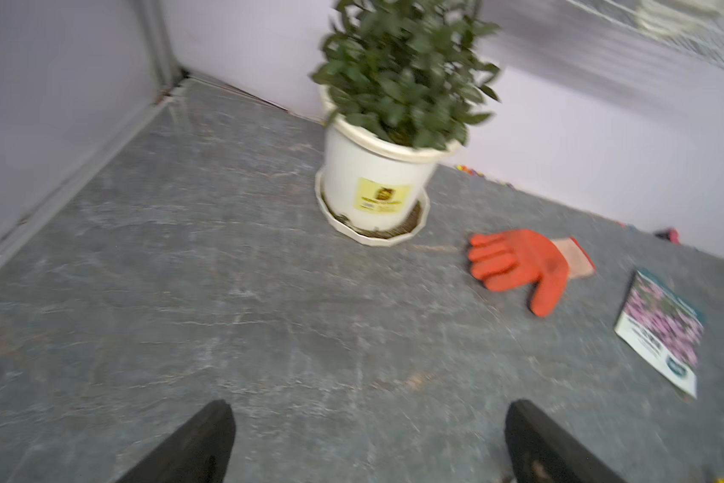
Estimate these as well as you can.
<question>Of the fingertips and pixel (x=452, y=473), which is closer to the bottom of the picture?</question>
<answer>pixel (x=452, y=473)</answer>
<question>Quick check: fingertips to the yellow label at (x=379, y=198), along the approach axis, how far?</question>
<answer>0.270 m</answer>
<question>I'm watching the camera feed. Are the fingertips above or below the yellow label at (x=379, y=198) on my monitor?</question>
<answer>below</answer>
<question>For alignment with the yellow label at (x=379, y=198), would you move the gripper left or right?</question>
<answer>right</answer>
